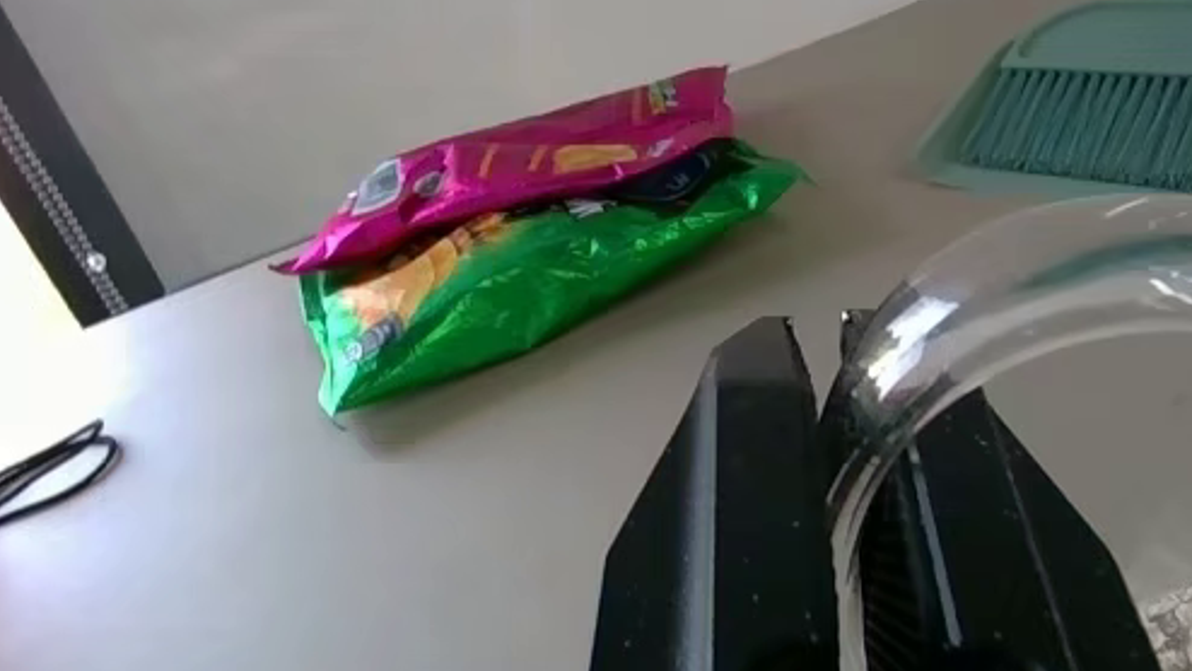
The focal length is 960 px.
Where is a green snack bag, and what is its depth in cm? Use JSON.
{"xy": [464, 300], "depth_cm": 34.6}
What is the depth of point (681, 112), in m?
0.45
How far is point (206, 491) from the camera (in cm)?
31.4
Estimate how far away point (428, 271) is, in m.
0.36
